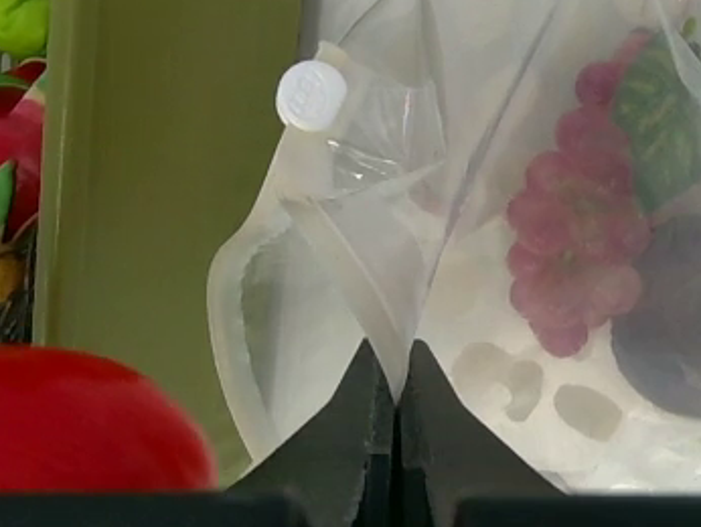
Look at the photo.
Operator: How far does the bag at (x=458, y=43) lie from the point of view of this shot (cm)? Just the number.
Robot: 33.6
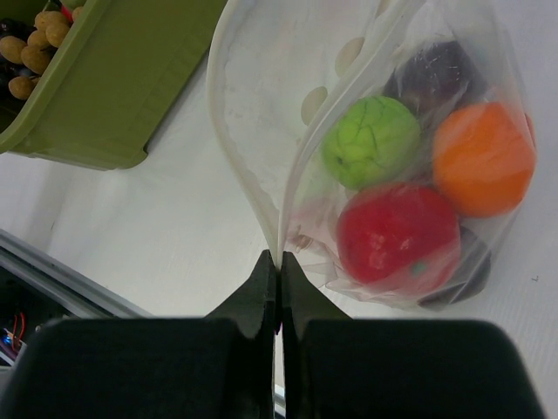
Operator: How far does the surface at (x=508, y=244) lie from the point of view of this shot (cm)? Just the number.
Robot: 29.4
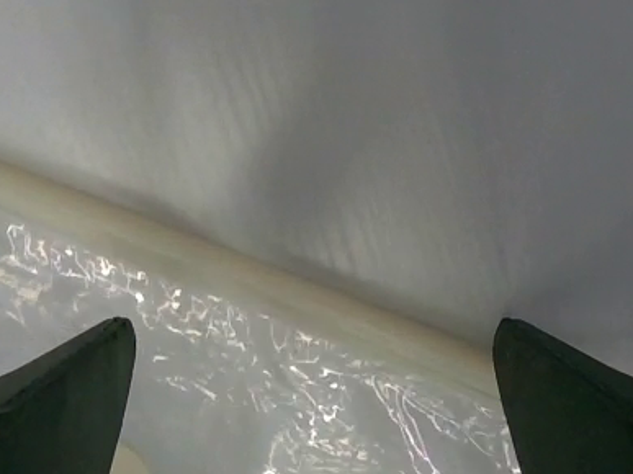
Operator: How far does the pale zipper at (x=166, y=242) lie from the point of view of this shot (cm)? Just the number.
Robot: 16.4
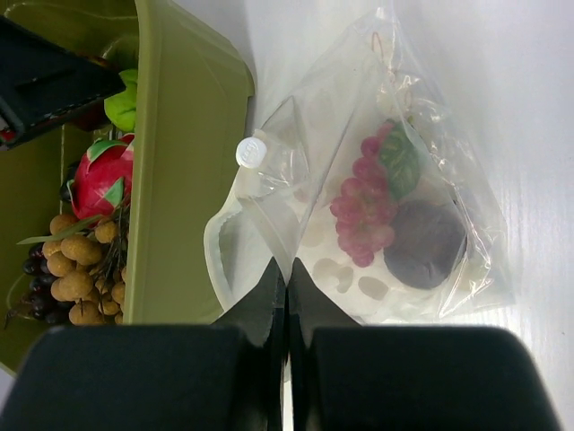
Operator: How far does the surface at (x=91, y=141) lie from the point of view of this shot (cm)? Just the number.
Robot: 46.2
